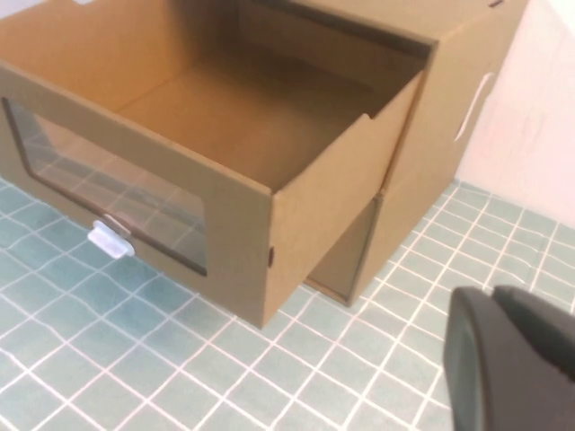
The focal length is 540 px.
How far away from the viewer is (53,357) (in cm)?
47.5

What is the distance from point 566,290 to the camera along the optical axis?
2.144 feet

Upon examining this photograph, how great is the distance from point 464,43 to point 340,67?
0.16 meters

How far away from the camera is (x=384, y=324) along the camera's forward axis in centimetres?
56.2

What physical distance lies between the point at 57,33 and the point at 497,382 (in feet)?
1.51

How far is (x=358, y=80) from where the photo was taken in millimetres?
592

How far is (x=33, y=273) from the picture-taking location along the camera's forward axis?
1.812 feet

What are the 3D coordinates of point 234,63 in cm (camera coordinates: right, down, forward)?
(-5.2, -17.8, 61.0)

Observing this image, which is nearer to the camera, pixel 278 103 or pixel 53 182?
pixel 53 182

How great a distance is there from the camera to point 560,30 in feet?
2.11

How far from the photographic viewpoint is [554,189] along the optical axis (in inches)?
29.26

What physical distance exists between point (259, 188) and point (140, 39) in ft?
1.03

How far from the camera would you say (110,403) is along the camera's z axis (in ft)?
1.47

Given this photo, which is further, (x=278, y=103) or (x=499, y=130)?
(x=499, y=130)

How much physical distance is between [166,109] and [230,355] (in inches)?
9.94

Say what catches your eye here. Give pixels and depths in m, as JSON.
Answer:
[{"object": "outer shell", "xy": [448, 62], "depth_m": 0.451}, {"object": "drawer", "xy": [234, 116], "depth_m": 0.548}]

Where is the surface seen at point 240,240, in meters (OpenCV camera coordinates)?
(-0.023, 0.011, 0.315)

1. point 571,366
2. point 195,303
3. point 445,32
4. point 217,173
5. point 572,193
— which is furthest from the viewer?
point 572,193
